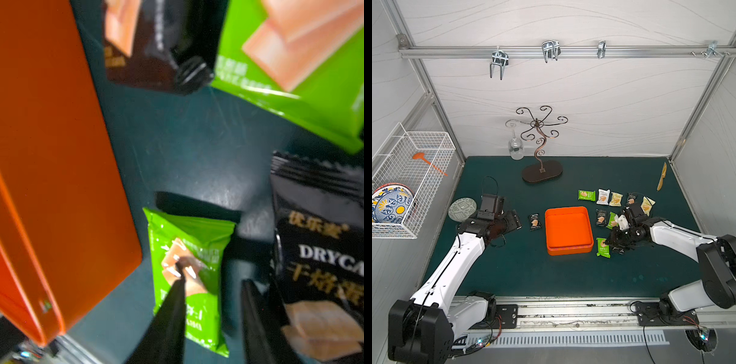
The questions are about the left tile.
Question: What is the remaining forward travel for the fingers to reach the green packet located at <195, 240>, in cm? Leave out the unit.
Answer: 0.9

